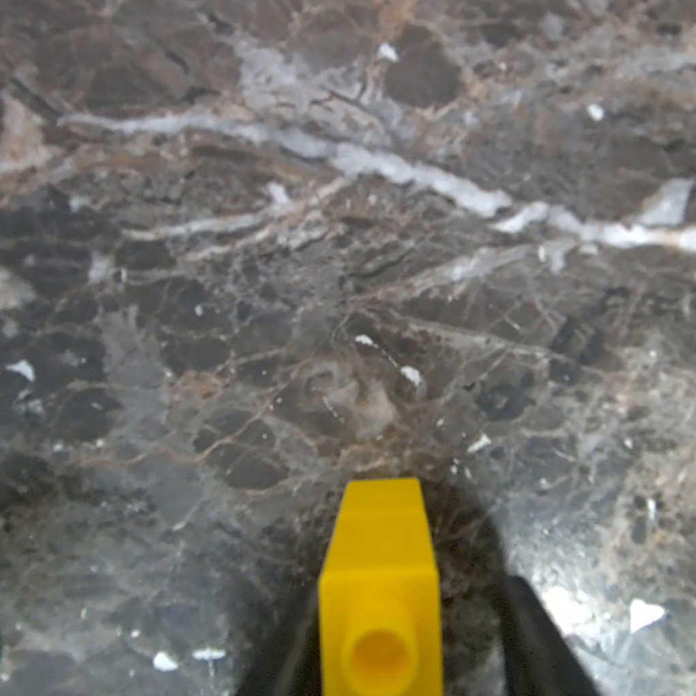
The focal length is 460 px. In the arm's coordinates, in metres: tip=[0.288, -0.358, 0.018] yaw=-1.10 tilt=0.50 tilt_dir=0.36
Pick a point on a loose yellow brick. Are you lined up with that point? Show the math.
Loose yellow brick: at (380, 613)
Spot straight below the gripper: (408, 596)
Gap right in the image ≈ -0.007 m
Gap up in the image ≈ 0.018 m (measured parallel to the ground, though from here the point appears below the landing spot)
Image right, in the arm's axes = (cos(yaw), sin(yaw)) = (cos(-1.10), sin(-1.10)) = (0.454, -0.891)
Image up, in the arm's axes = (-sin(yaw), cos(yaw)) = (0.891, 0.454)
Move = gap right · image right + gap up · image up = -0.007 · (0.454, -0.891) + 0.018 · (0.891, 0.454) = (0.013, 0.014) m
New position = tip + move = (0.288, -0.358) + (0.013, 0.014) = (0.301, -0.344) m
Distance to move = √(0.013² + 0.014²) = 0.019 m
Lined up (within 0.02 m)? 0.019 < 0.02, so yes
